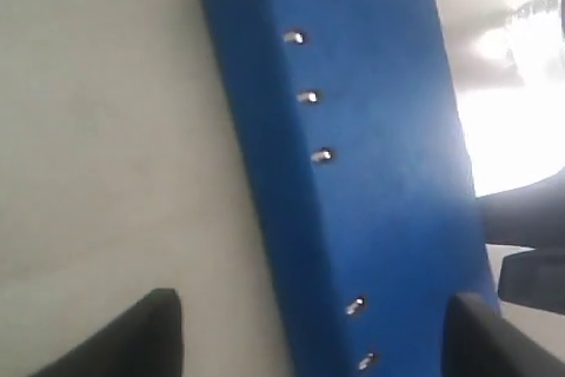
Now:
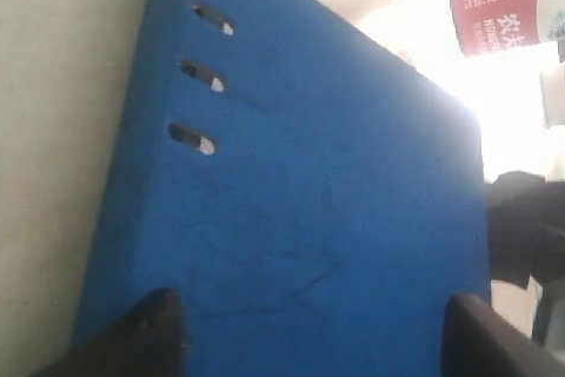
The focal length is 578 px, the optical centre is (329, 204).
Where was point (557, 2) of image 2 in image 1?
out of view
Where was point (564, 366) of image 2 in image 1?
on the gripper
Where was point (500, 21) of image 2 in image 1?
out of view
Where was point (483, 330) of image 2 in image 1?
on the gripper
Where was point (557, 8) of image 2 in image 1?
out of view
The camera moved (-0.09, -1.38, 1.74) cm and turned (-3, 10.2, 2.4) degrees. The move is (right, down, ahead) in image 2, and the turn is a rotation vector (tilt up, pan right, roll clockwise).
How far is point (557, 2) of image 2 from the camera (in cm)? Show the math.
In image 1: out of view, so can't triangulate
Depth ≈ 36.6 cm
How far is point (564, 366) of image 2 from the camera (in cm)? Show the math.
In image 1: it moves with the camera, so can't triangulate
Depth ≈ 9.1 cm
